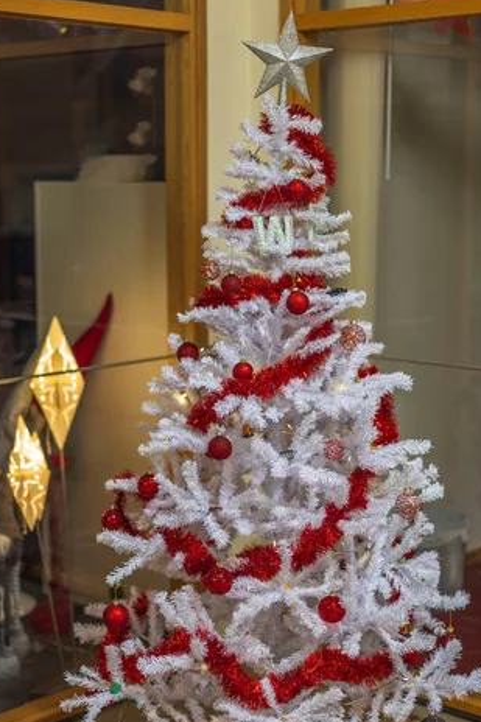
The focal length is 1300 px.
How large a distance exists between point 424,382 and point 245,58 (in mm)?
1260

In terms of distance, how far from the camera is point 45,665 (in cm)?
424

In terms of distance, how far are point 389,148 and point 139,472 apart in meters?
1.37

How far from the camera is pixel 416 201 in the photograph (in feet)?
14.1

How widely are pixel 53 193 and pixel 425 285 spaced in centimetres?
125

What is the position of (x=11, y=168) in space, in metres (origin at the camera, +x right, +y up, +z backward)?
(-0.71, 0.59, -4.00)

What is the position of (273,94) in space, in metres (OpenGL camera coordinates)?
(0.11, 0.88, -4.27)

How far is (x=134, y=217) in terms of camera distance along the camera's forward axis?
14.3ft

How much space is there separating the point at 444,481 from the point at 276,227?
1283 mm

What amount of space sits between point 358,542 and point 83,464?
1.10m

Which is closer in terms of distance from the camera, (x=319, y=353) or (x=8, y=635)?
(x=319, y=353)

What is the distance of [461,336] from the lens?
4228 mm

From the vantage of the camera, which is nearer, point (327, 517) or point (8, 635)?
point (327, 517)

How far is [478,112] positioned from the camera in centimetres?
408

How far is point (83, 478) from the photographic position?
14.1ft

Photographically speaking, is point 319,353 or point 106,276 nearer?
point 319,353

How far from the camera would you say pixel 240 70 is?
445 cm

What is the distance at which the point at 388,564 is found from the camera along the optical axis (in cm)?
359

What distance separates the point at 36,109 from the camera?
403 centimetres

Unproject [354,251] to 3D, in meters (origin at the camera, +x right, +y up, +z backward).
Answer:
(0.38, 0.37, -4.38)

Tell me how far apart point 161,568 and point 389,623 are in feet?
2.11
